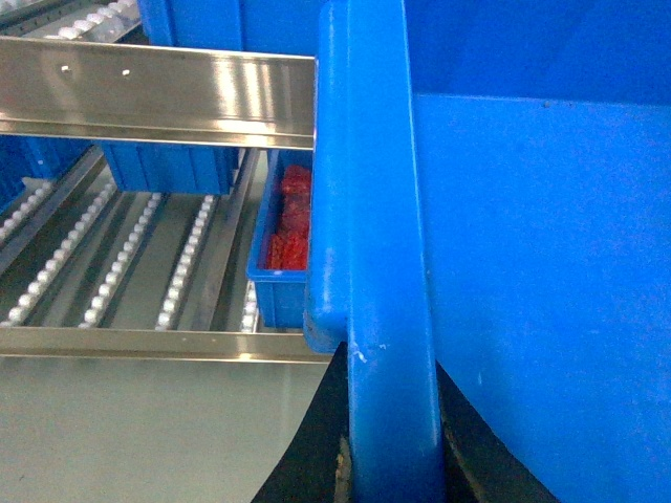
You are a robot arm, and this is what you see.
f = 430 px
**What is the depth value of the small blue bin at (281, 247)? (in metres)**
0.874 metres

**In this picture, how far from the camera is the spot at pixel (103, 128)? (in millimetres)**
497 millimetres

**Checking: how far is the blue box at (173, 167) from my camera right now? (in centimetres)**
104.5 centimetres

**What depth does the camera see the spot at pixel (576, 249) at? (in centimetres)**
26.6 centimetres

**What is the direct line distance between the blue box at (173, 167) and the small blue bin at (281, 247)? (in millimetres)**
395 millimetres

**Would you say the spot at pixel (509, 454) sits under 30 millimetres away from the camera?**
no

